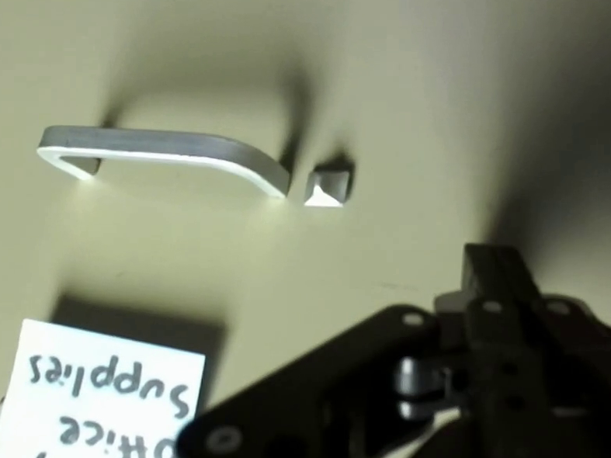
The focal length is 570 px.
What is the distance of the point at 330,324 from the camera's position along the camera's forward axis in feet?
1.054

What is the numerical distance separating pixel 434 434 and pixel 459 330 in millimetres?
37

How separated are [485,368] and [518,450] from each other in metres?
0.022

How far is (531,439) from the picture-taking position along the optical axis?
0.246 feet

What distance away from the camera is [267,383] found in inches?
3.98

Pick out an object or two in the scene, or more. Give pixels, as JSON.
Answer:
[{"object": "handwritten label", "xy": [88, 411]}, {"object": "silver handle", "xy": [164, 146]}]

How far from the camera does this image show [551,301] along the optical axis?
0.123 metres

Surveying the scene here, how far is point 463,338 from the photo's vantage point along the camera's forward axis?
0.117 m

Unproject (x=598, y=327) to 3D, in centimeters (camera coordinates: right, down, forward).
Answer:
(6.2, 2.1, 11.4)

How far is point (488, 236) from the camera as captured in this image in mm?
306

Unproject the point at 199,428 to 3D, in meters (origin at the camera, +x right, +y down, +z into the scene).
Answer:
(-0.016, 0.031, 0.091)

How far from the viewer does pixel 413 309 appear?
0.395ft

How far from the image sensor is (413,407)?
0.398 feet
